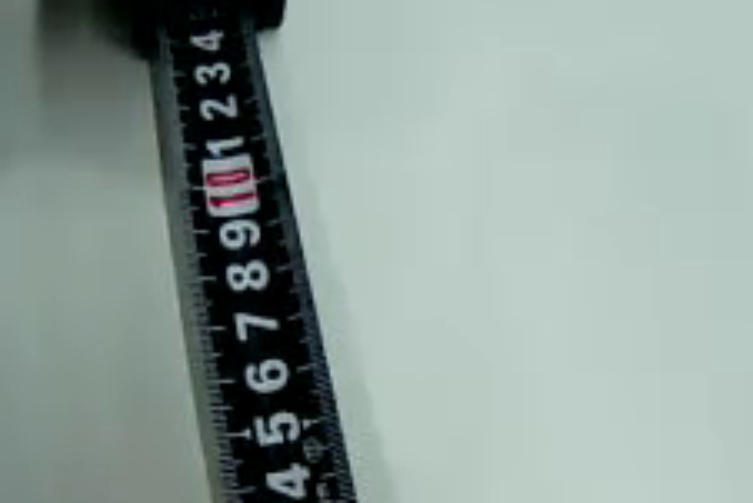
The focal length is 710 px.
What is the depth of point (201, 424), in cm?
13.9
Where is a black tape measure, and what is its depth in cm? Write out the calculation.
Location: (268, 408)
Opposite edges: (197, 376), (321, 349)
Size in the image = √((321 − 197)² + (376 − 349)²) = 127 px
Physical size ≈ 2.3 cm
Distance from the camera = focal length × physical size / size in the image = 710 × 2.3 / 127 = 12.9 cm
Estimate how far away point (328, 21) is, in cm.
17.0
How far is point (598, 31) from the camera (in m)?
0.165
